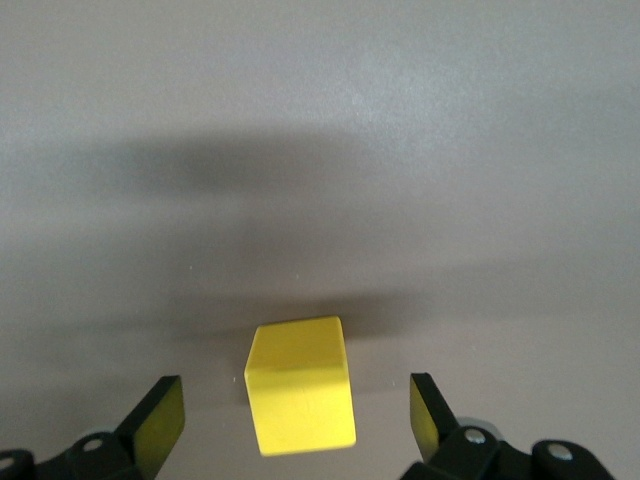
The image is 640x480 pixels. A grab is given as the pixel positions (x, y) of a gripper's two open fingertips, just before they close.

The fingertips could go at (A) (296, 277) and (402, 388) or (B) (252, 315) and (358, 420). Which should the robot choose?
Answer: B

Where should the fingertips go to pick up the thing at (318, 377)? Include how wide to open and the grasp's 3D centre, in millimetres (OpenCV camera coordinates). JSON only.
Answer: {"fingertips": [[239, 383], [368, 365]], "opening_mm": 72, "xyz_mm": [-10, 74, 214]}

